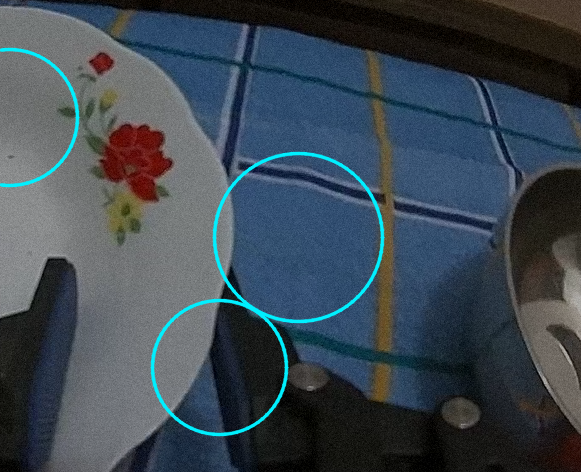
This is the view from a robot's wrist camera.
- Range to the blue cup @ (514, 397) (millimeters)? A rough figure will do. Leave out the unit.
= 148
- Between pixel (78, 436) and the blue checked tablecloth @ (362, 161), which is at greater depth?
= blue checked tablecloth @ (362, 161)
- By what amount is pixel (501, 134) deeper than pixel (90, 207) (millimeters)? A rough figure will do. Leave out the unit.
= 162
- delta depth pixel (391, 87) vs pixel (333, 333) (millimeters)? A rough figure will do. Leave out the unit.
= 104
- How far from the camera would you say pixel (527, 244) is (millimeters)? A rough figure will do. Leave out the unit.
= 194
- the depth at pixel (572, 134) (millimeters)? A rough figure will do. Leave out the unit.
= 318
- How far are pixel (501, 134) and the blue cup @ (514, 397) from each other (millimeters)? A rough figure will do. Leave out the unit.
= 193
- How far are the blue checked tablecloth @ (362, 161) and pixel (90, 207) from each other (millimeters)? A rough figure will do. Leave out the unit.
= 154
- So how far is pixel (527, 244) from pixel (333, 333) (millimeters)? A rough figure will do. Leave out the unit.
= 85
